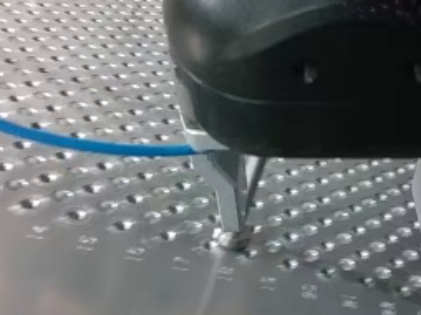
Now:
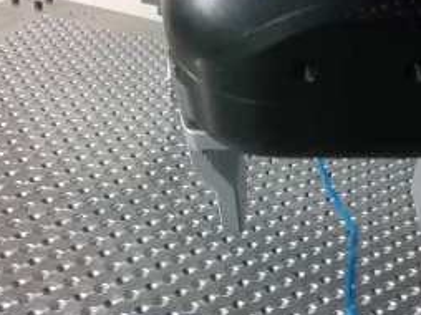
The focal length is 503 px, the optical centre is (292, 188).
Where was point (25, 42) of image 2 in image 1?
out of view
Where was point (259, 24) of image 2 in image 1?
moved
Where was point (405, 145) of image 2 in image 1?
on the gripper
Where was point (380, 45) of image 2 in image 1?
on the gripper
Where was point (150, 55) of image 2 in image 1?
out of view
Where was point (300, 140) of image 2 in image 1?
on the gripper
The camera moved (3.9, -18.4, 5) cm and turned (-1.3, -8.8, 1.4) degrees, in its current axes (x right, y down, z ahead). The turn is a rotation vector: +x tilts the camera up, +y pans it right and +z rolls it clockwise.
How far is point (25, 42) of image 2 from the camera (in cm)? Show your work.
Same point in image 1: out of view, so can't triangulate
Depth ≈ 58.2 cm
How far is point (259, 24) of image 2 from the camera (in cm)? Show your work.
Same point in image 1: it moved, so can't triangulate
Depth ≈ 7.5 cm
